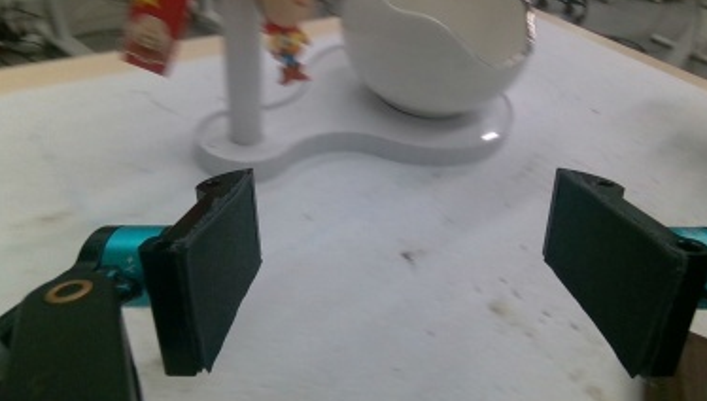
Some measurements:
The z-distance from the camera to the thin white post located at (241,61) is 8.4 in.
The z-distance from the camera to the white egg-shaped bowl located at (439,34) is 9.1 in.
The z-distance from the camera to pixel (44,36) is 58.7 in.
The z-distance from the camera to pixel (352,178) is 10.1 in.
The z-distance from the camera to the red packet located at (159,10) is 6.1 in.
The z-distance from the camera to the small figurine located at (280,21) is 7.0 in.
